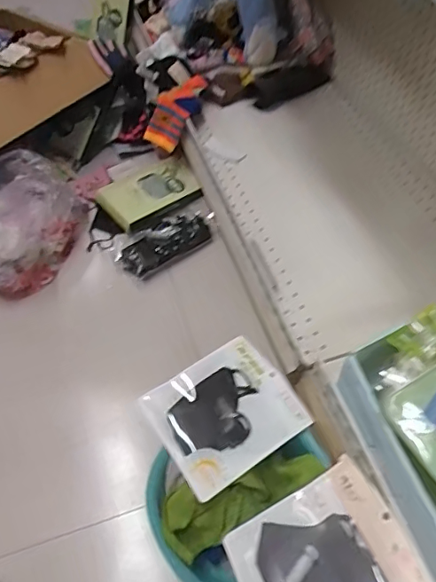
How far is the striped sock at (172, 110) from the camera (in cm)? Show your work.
Edge pixels: (199, 75), (154, 147)
Actual size ≈ 18.3 cm
Size in pixels = sqrt((199 - 154)^2 + (147 - 75)^2) = 85 px
Focal length ≈ 500 px
Depth = focal length * actual size / size in pixels = 500 * 18.3 / 85 = 107.6 cm
